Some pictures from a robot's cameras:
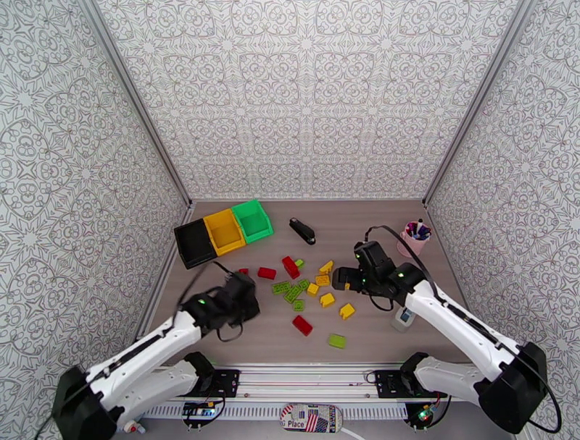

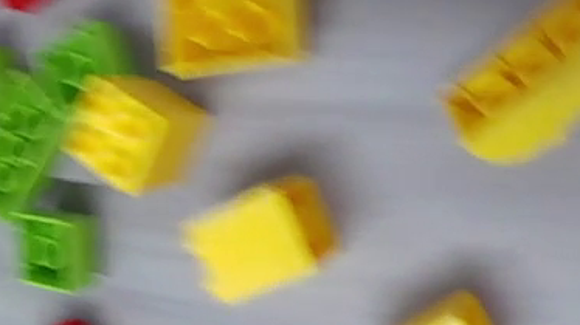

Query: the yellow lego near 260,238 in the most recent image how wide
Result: 0.033 metres
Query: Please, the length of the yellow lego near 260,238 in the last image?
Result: 0.050 metres
